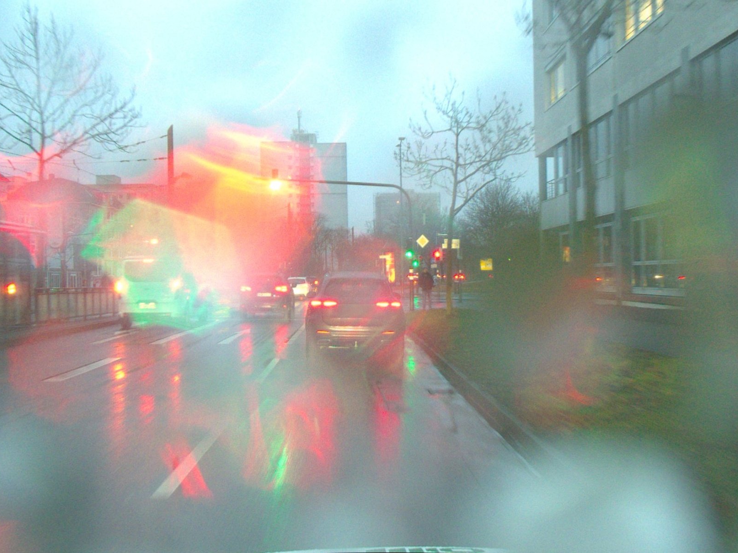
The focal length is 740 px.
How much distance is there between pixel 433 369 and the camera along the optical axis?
1297 cm

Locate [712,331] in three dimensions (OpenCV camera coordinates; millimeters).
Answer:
(6197, 938, 13307)

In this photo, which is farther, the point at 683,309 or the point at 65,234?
the point at 65,234

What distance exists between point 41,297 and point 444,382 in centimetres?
1206

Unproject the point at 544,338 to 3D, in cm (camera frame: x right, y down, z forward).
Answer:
(319, 107, 1344)

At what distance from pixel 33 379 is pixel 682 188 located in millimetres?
17702

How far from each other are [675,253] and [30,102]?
1968 centimetres

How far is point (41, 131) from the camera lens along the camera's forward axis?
22129 millimetres

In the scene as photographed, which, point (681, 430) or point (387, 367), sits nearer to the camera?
point (681, 430)

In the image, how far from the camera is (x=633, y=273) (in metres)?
25.6

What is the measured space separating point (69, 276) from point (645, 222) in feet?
61.2

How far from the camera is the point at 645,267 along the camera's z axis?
80.2 feet

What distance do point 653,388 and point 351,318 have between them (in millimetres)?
6272

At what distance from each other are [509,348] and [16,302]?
43.5ft

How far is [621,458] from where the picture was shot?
5.65m

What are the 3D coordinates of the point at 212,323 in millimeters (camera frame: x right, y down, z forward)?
(-5017, 1433, 24035)

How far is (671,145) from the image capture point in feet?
71.7

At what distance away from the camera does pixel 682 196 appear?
70.3 ft

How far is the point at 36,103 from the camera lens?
2301 centimetres

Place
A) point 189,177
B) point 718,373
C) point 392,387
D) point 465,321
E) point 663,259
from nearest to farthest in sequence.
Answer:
point 718,373 < point 392,387 < point 465,321 < point 663,259 < point 189,177

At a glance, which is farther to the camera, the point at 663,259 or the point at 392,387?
the point at 663,259

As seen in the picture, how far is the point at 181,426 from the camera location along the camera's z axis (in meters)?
7.68

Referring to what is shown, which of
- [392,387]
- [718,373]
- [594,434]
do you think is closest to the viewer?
[594,434]
